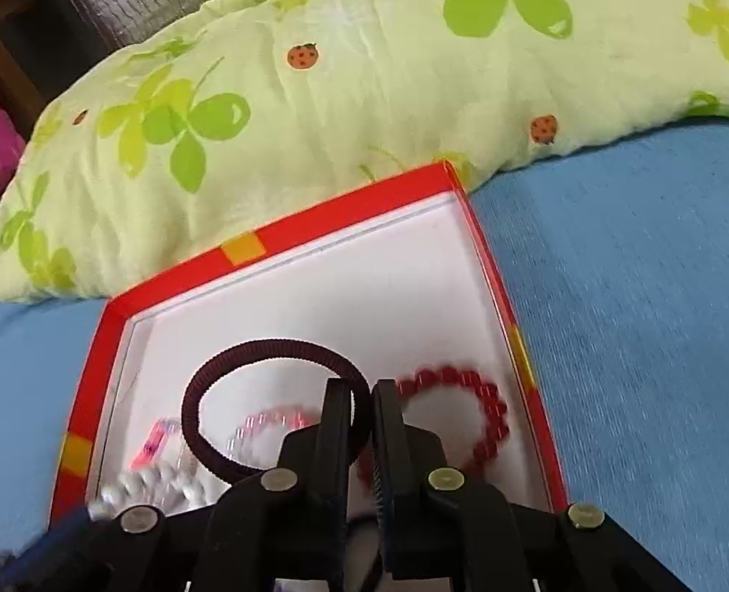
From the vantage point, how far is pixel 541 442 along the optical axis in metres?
0.15

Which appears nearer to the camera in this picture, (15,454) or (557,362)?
(557,362)

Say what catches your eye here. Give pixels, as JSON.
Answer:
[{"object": "dark maroon hair tie", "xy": [274, 402]}]

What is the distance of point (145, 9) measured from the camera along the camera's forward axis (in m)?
0.70

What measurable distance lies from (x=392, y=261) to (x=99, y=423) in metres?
0.22

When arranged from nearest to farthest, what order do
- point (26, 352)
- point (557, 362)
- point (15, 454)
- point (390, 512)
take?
point (390, 512), point (557, 362), point (15, 454), point (26, 352)

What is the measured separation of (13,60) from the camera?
1.927ft

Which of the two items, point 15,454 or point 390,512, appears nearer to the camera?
point 390,512

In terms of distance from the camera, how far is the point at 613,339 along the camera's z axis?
17.6 centimetres

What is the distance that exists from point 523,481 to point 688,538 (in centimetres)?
7.3

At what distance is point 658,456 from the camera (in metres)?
0.14

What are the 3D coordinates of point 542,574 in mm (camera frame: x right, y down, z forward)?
(34, 53, 69)

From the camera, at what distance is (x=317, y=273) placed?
0.857 ft

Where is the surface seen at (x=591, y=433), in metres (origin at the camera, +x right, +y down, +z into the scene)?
(0.089, 0.055, 0.157)

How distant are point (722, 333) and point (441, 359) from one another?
0.434ft

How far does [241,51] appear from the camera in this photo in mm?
255

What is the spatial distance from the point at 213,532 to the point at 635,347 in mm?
177

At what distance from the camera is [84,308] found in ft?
1.24
